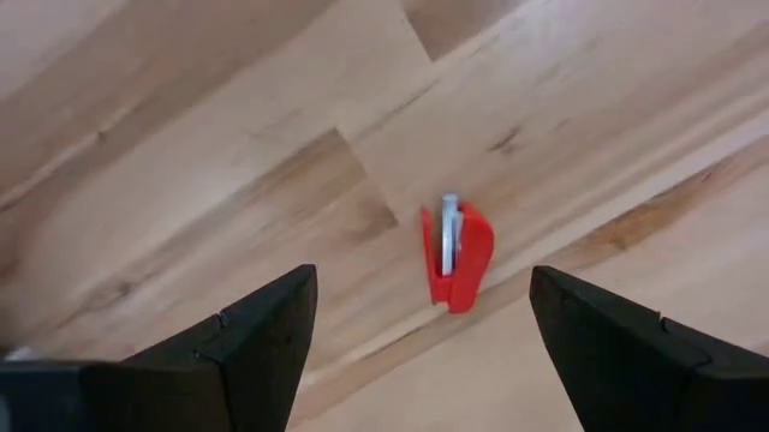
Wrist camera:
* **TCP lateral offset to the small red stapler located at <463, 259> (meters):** right 0.018
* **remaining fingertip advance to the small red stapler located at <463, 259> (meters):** 0.033
